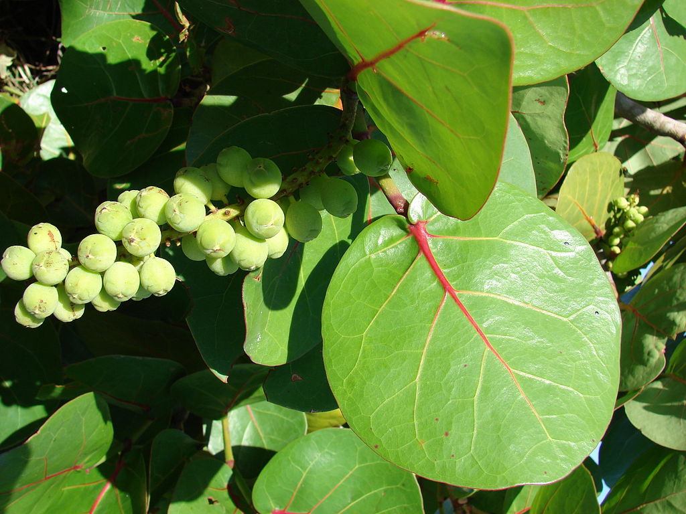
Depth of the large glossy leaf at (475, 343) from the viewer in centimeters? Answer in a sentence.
The range from the camera to the large glossy leaf at (475, 343) is 33.0 centimeters.
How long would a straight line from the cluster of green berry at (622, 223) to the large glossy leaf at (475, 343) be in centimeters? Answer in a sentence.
The segment joining the cluster of green berry at (622, 223) and the large glossy leaf at (475, 343) has a length of 27.0 centimeters.
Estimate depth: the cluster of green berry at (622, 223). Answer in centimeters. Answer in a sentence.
Seen from the camera, the cluster of green berry at (622, 223) lies at a depth of 54.9 centimeters.
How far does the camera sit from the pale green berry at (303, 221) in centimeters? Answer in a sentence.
The distance from the camera to the pale green berry at (303, 221) is 30.7 centimeters.
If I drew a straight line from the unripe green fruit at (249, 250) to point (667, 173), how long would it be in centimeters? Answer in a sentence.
The segment joining the unripe green fruit at (249, 250) and point (667, 173) has a length of 42.3 centimeters.
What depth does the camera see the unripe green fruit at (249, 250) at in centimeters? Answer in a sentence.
Relative to the camera, the unripe green fruit at (249, 250) sits at a depth of 29.8 centimeters.
